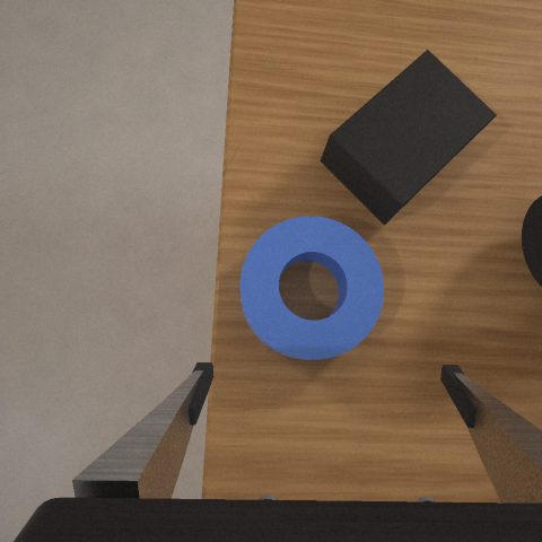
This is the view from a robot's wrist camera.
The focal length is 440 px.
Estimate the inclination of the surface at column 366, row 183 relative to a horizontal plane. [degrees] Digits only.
90
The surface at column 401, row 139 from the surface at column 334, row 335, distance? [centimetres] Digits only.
10
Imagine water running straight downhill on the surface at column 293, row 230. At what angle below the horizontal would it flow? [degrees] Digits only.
0
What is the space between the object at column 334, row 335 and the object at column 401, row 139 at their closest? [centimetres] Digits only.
2
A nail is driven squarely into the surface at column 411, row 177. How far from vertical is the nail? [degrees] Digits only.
0
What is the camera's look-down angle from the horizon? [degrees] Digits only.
78
